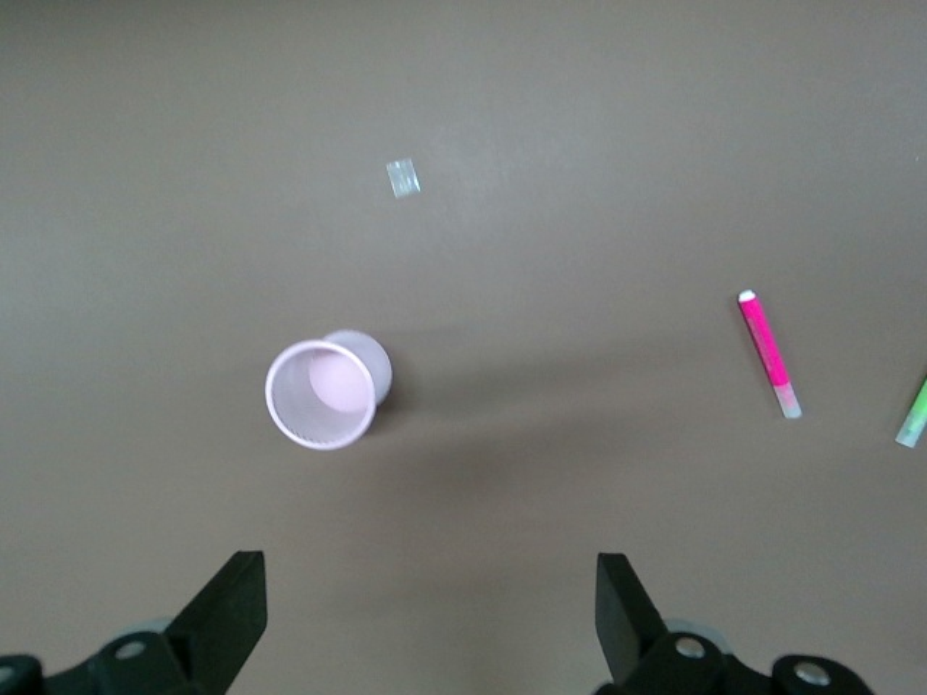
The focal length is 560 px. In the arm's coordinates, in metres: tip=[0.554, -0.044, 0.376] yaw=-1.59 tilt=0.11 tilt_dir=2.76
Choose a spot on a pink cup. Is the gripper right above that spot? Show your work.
Pink cup: at (326, 393)
Spot straight below the gripper: (473, 341)
Error right in the image: about -0.142 m
Error up in the image: about -0.048 m
Image right, in the arm's axes = (cos(yaw), sin(yaw)) = (cos(-1.59), sin(-1.59)) = (-0.019, -1.000)
Image up, in the arm's axes = (-sin(yaw), cos(yaw)) = (1.000, -0.019)
Move = error right * image right + error up * image up = -0.142 * (-0.019, -1.000) + (-0.048) * (1.000, -0.019) = (-0.045, 0.143) m
Target = tip + move = (0.554, -0.044) + (-0.045, 0.143) = (0.509, 0.099) m
Length of the move = sqrt((-0.045)^2 + 0.143^2) = 0.150 m
Lined up (within 0.02 m)? 0.150 >= 0.02, so no
